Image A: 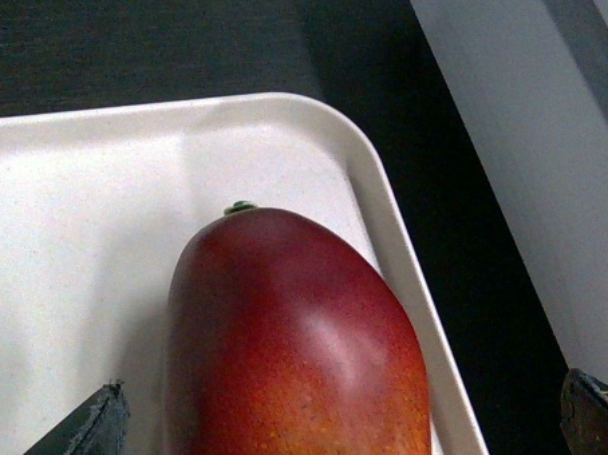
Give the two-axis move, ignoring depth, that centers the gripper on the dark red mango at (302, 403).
left 0.7 centimeters and down 0.4 centimeters

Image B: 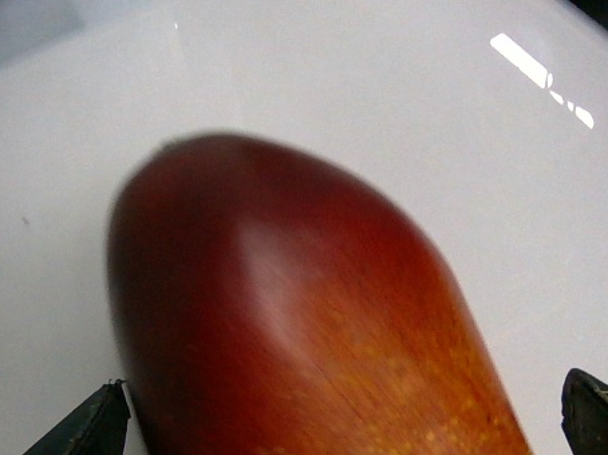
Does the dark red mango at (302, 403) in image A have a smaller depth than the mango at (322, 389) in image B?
no

